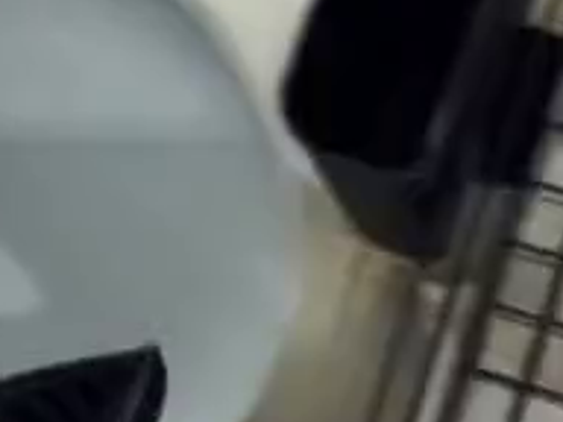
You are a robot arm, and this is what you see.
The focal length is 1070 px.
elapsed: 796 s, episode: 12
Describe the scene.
A large, pale grey-white object with a curved edge fills the left side of this blurry close-up, with a dark gripper tip at the bottom left. A black container sits at the upper right, next to a dark wire grid along the right edge.
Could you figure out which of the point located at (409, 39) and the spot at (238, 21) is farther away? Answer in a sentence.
The spot at (238, 21) is further away.
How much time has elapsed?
The elapsed time is 796 s.
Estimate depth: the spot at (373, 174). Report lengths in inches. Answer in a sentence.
The spot at (373, 174) sits about 12.8 in away.
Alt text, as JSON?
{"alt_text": "Blurry close-up of a pale, round-edged surface beside a black container and a dark wire grid."}
